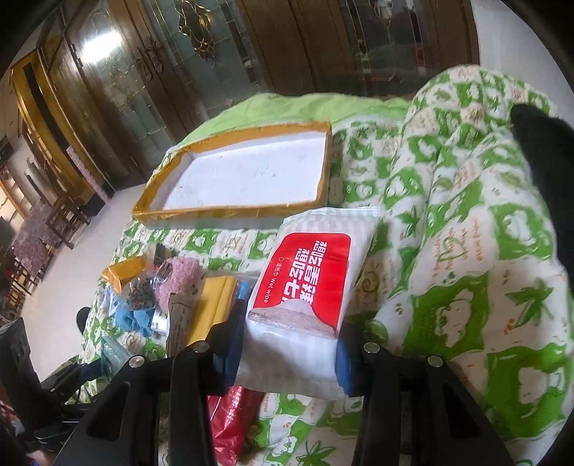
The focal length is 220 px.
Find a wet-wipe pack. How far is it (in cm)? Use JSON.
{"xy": [300, 298], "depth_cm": 10.0}
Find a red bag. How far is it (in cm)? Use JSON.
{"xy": [234, 411], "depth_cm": 12.2}
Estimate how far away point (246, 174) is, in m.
0.32
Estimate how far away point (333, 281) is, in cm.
10.5
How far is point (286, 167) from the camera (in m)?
0.30
